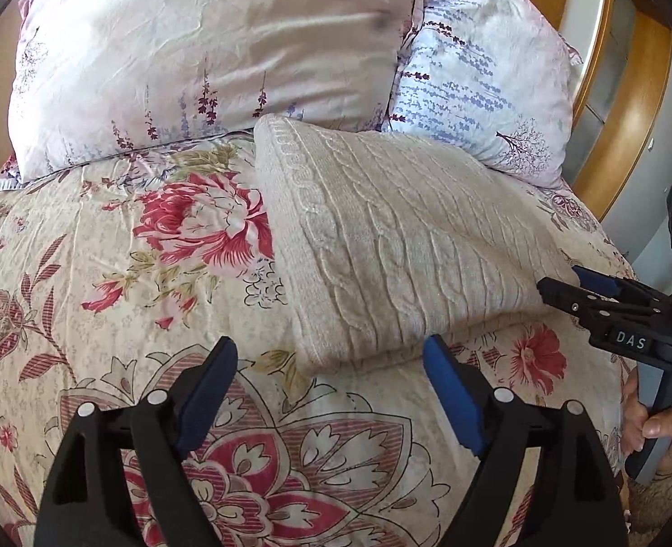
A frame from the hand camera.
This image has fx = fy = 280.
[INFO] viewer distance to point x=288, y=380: 122 millimetres
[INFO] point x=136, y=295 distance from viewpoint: 129 millimetres
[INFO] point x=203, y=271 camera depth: 150 millimetres
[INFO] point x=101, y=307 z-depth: 120 millimetres
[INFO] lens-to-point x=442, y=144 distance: 262 millimetres
